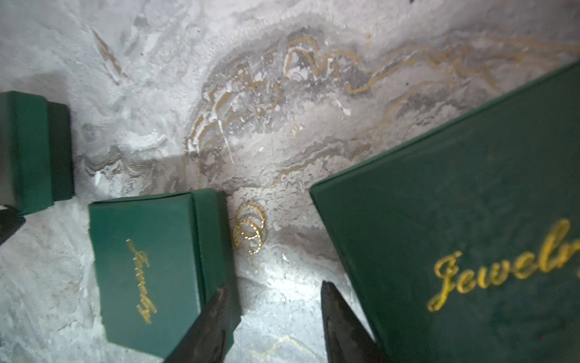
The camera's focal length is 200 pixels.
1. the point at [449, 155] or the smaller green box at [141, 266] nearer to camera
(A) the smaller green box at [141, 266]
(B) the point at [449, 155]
(B) the point at [449, 155]
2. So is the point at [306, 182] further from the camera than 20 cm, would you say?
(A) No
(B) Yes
(A) No
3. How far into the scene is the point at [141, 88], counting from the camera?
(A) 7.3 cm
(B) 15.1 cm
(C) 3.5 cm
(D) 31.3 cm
(B) 15.1 cm
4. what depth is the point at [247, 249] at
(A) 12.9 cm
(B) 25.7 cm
(A) 12.9 cm
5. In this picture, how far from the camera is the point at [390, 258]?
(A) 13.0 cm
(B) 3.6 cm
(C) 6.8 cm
(C) 6.8 cm
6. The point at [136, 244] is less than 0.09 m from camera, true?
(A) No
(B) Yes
(A) No
